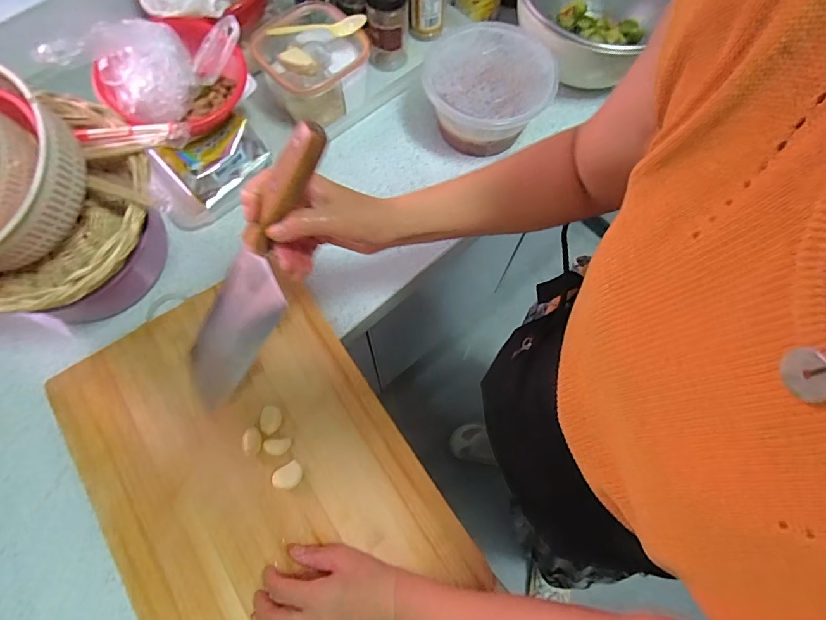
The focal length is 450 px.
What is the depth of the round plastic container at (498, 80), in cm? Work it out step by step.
Endpoints: (422, 85), (557, 85)
Real size ≈ 18.8 cm
Size in the image = 557 − 422 = 135 px
Depth = focal length × real size ÷ size in the image = 450 × 18.8 ÷ 135 = 62.7 cm
